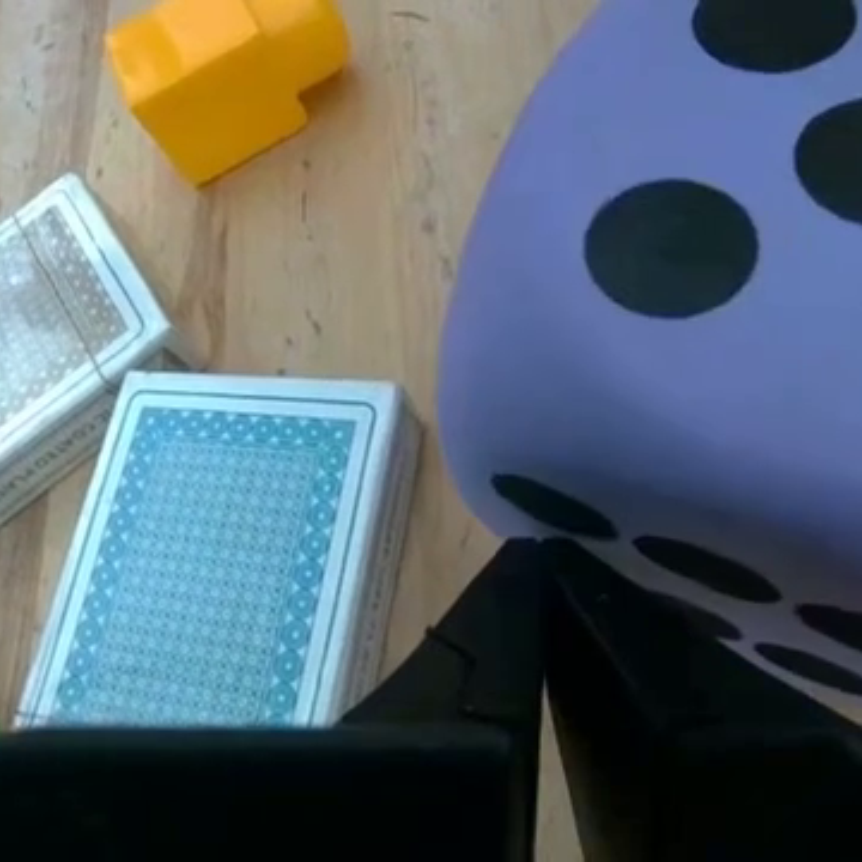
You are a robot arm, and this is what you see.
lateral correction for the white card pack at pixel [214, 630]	Left.
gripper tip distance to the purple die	2.0 inches.
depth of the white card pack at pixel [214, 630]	5.7 inches.
